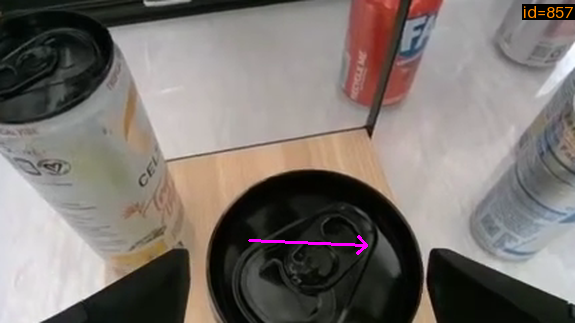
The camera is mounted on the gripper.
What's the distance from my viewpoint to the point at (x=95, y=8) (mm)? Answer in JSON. {"result_mm": 463}
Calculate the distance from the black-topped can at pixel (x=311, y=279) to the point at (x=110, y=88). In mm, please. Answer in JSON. {"result_mm": 96}
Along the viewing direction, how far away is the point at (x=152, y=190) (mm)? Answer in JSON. {"result_mm": 198}
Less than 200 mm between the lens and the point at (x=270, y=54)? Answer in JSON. {"result": false}
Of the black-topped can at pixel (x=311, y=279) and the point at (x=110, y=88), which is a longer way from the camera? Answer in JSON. {"result": "point at (x=110, y=88)"}
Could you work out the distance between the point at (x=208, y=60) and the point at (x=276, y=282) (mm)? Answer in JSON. {"result_mm": 365}
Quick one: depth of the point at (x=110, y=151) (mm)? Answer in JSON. {"result_mm": 159}
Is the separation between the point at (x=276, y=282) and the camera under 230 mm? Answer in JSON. {"result": true}
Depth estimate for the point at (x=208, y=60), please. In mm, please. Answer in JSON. {"result_mm": 438}
